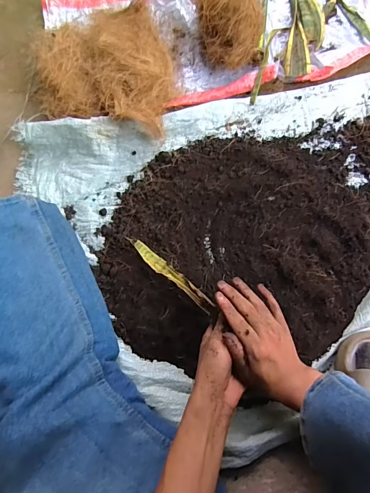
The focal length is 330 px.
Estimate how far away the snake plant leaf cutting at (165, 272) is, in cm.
46.3
